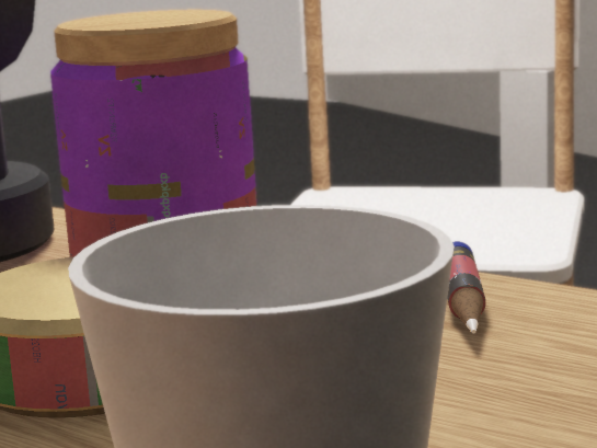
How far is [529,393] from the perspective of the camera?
1.444ft

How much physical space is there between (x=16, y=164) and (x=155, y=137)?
156mm

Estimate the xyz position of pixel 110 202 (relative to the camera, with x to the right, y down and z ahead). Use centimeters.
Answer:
(-8.1, -0.9, 56.3)

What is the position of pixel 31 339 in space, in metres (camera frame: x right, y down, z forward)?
(-0.088, 0.038, 0.430)

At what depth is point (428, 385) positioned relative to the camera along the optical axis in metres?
0.289

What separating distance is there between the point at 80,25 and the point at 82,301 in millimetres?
315

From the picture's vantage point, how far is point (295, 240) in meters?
0.337

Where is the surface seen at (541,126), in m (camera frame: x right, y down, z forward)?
(0.444, -0.178, 2.407)

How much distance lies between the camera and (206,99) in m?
0.558

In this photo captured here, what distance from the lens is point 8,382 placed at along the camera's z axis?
438mm

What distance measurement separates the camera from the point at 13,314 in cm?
43.9

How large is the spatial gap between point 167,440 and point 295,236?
8.1 cm

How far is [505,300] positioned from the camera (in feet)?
1.757

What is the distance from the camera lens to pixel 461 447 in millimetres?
402

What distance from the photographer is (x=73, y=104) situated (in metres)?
0.561
